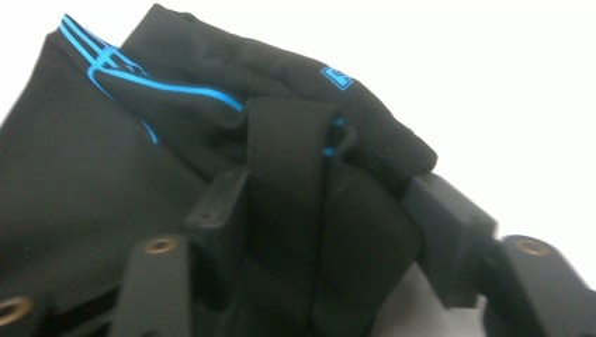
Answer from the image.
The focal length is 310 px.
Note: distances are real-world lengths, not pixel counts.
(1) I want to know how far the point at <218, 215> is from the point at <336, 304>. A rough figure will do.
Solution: The point at <218, 215> and the point at <336, 304> are 4 cm apart.
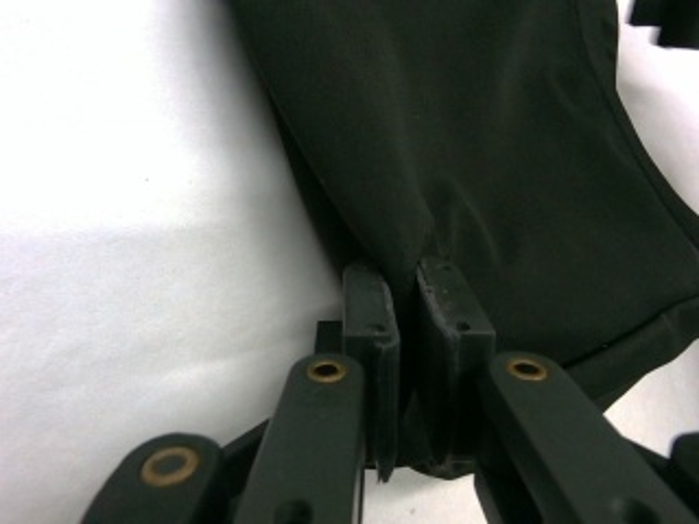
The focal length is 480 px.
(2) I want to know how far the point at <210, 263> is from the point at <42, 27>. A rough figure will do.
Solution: The point at <210, 263> and the point at <42, 27> are 6 cm apart.
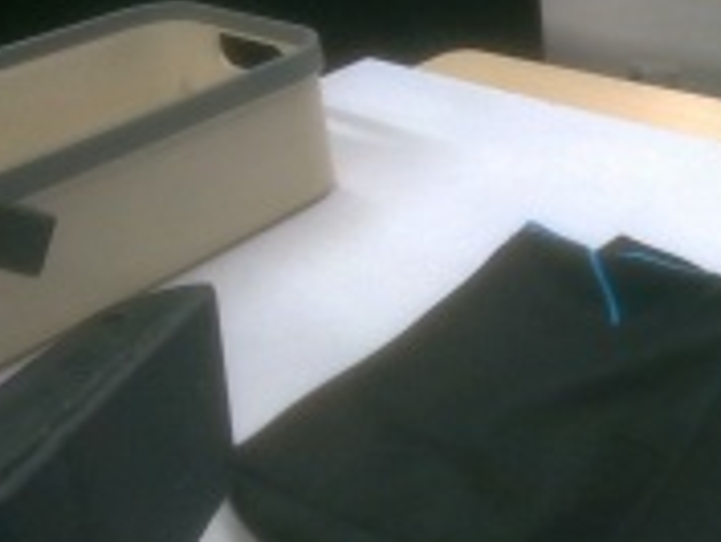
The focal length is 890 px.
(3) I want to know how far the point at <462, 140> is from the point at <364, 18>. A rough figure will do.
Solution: The point at <462, 140> and the point at <364, 18> are 102 cm apart.
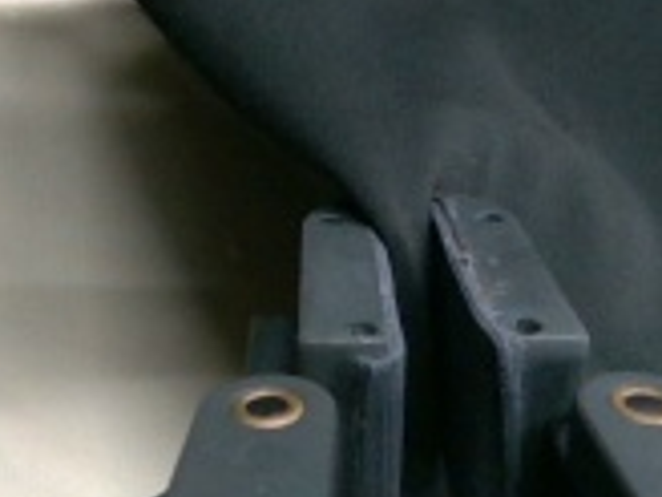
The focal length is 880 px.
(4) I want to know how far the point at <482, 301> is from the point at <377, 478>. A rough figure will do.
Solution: The point at <482, 301> and the point at <377, 478> are 2 cm apart.
